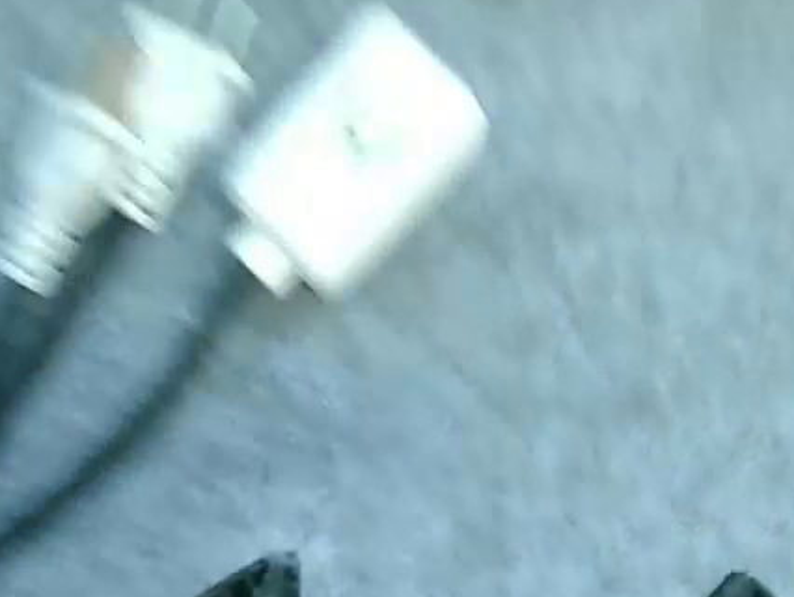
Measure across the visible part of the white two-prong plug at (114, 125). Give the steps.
True span ≈ 3.2 cm
Edge pixels: (63, 91), (189, 175)
Apparent span = sqrt((189 - 63)^2 + (175 - 91)^2) = 151 px
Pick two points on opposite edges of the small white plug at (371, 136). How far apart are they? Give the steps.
True span ≈ 5.6 cm
Edge pixels: (253, 271), (438, 61)
Apparent span = sqrt((438 - 253)^2 + (271 - 61)^2) = 280 px
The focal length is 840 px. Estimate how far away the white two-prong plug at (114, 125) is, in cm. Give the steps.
Depth = focal length * true span / apparent span = 840 * 3.2 / 151 = 17.8 cm
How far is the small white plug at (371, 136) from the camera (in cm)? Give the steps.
Depth = focal length * true span / apparent span = 840 * 5.6 / 280 = 16.8 cm
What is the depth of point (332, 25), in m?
0.192
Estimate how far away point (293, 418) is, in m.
0.181
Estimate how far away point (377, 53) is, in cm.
16.9
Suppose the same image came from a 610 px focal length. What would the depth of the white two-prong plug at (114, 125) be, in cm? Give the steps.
Depth = focal length * true span / apparent span = 610 * 3.2 / 151 = 12.9 cm
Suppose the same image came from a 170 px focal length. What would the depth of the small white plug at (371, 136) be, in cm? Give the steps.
Depth = focal length * true span / apparent span = 170 * 5.6 / 280 = 3.4 cm
